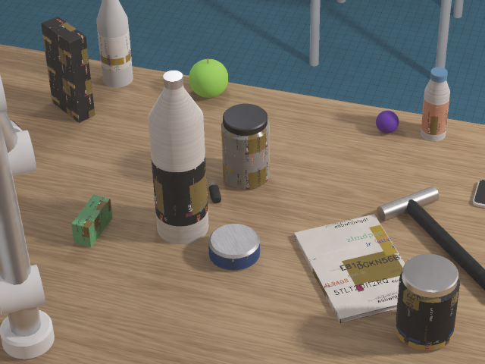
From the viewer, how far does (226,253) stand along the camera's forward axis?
6.586 ft

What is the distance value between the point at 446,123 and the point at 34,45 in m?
1.920

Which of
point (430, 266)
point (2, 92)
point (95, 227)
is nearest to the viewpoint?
point (2, 92)

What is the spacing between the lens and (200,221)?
6.776 feet

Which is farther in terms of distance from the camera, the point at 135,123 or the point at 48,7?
the point at 48,7

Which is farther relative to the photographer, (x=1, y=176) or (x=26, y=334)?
(x=26, y=334)

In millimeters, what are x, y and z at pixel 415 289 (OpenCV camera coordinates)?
(253, 157, 1809)

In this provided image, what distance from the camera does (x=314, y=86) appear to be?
12.045 ft

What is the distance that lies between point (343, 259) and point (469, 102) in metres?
1.677

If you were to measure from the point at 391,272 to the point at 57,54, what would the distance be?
0.757 metres

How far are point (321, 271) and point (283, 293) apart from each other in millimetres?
75

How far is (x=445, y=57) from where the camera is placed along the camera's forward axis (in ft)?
12.390

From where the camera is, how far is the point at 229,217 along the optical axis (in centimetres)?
213.1

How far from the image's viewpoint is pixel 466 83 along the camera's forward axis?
3.668 meters

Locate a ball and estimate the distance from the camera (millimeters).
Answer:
(387, 121), 2277 millimeters

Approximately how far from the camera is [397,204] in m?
2.109

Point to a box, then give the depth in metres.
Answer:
[92,221], 2.062 metres

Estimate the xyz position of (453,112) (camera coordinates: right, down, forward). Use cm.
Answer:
(60.6, -19.9, 355.5)

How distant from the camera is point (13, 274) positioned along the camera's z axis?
5.929 ft
